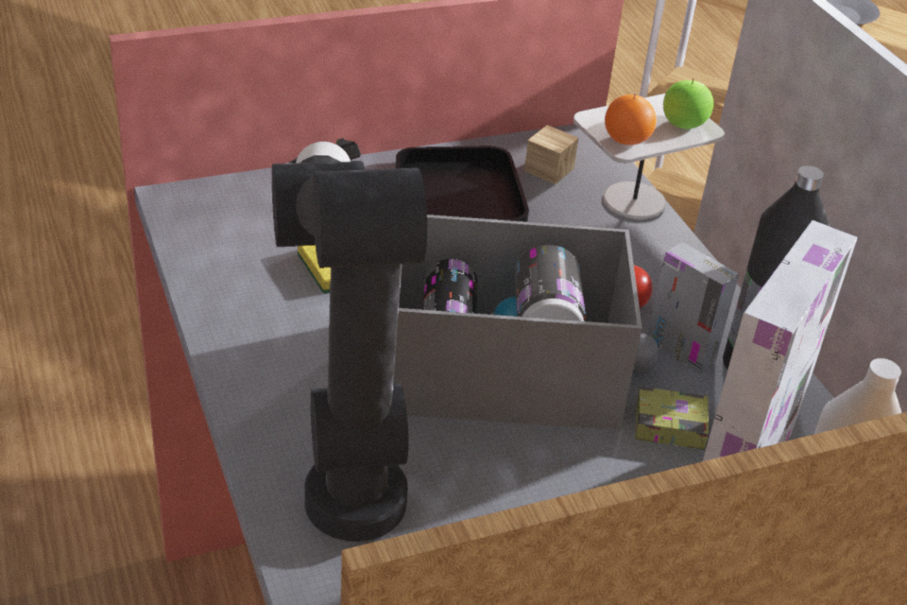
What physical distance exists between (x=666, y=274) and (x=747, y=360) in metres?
0.34

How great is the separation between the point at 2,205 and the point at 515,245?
83.69 inches

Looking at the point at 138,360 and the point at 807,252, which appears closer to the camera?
the point at 807,252

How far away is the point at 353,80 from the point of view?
199.7 cm

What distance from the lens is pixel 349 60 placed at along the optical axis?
77.61 inches

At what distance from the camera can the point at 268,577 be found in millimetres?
1419

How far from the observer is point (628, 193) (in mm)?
2044

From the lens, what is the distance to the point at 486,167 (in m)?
2.08

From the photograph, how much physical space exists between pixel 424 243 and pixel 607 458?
20.33 inches

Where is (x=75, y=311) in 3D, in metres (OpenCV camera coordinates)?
(-0.907, 0.022, 3.087)

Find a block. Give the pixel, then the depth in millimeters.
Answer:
(551, 154), 2036 millimeters

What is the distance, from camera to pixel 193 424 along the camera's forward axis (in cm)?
232.5

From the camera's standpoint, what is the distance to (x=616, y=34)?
83.67 inches

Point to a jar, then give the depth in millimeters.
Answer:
[549, 285], 1587 millimeters

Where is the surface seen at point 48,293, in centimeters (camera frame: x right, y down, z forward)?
(-98.4, -2.2, 313.1)

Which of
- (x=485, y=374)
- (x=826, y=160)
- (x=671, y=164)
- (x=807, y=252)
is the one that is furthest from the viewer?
(x=671, y=164)

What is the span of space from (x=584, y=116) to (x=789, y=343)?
720 millimetres

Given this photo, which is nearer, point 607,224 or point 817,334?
point 817,334

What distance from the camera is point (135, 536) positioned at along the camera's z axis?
2.57 meters
